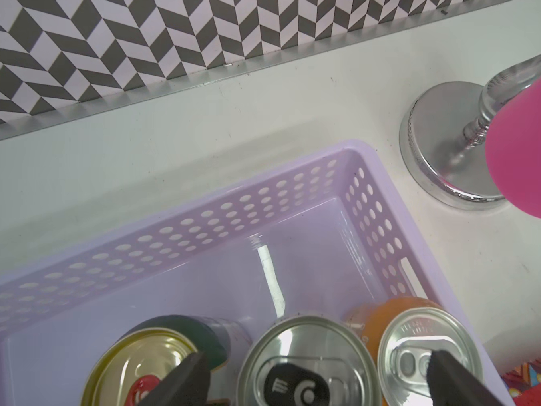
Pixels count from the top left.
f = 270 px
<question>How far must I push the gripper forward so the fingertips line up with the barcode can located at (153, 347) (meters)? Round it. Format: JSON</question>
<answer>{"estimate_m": 0.02}</answer>
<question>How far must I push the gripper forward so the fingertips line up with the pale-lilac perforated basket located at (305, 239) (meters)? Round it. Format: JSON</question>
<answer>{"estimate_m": 0.16}</answer>
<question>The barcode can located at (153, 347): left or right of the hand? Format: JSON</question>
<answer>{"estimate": "left"}</answer>
